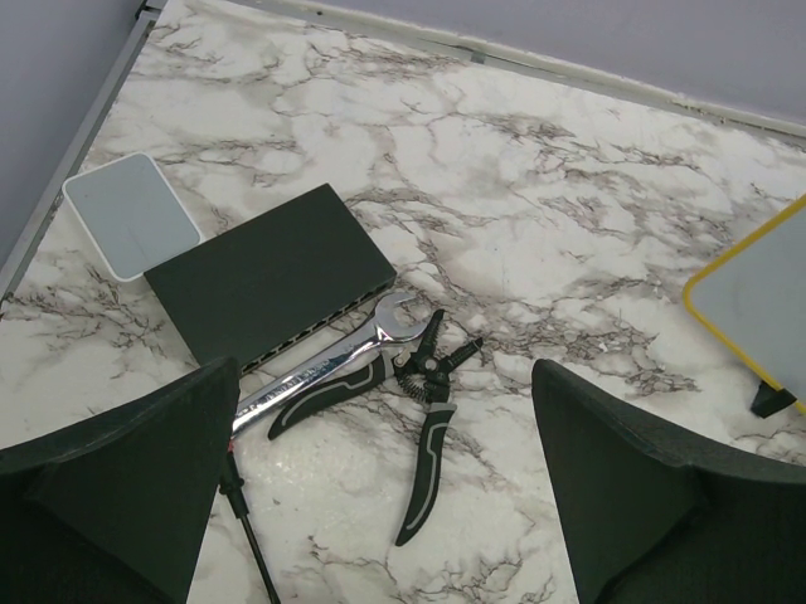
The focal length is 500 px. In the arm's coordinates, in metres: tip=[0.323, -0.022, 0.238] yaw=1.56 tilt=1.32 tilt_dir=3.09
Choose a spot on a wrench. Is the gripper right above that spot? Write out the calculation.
Wrench: at (382, 330)
Spot straight below the gripper: (341, 469)
Gap right in the image ≈ 0.025 m
Gap up in the image ≈ 0.103 m
Image right, in the arm's axes = (cos(yaw), sin(yaw)) = (cos(1.56), sin(1.56)) = (0.011, 1.000)
Image up, in the arm's axes = (-sin(yaw), cos(yaw)) = (-1.000, 0.011)
Move = gap right × image right + gap up × image up = 0.025 × (0.011, 1.000) + 0.103 × (-1.000, 0.011) = (-0.103, 0.026) m
Goal = tip + move = (0.323, -0.022) + (-0.103, 0.026) = (0.220, 0.004) m
Distance to move = √((-0.103)² + 0.026²) = 0.106 m
Lined up (within 0.02 m)? 0.106 ≥ 0.02, so no
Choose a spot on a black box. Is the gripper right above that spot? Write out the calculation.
Black box: at (272, 279)
Spot straight below the gripper: (341, 469)
Gap right in the image ≈ -0.060 m
Gap up in the image ≈ 0.130 m
Image right, in the arm's axes = (cos(yaw), sin(yaw)) = (cos(1.56), sin(1.56)) = (0.011, 1.000)
Image up, in the arm's axes = (-sin(yaw), cos(yaw)) = (-1.000, 0.011)
Move = gap right × image right + gap up × image up = -0.060 × (0.011, 1.000) + 0.130 × (-1.000, 0.011) = (-0.131, -0.059) m
Goal = tip + move = (0.323, -0.022) + (-0.131, -0.059) = (0.192, -0.081) m
Distance to move = √((-0.131)² + (-0.059)²) = 0.144 m
Lined up (within 0.02 m)? 0.144 ≥ 0.02, so no
